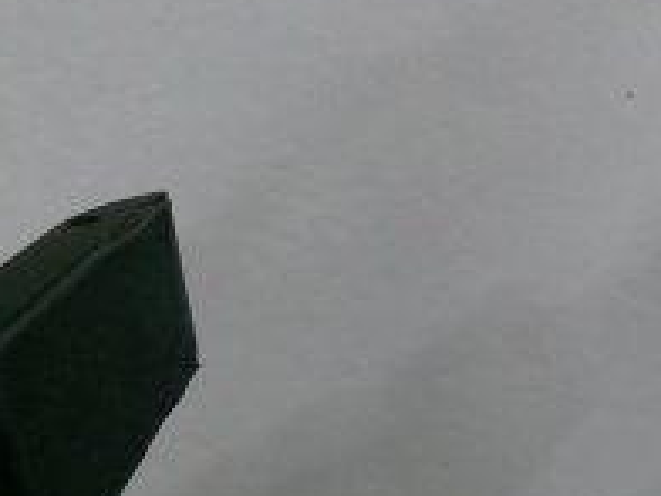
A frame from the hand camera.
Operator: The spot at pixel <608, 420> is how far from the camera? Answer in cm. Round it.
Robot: 12 cm
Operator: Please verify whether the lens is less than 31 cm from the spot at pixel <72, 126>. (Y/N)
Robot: Y
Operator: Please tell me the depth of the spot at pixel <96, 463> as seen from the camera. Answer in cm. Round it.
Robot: 8 cm
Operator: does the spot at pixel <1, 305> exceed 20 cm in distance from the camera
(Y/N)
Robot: N
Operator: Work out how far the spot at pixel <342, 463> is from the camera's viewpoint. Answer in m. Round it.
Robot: 0.13 m
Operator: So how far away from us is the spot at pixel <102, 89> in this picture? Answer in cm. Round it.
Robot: 18 cm
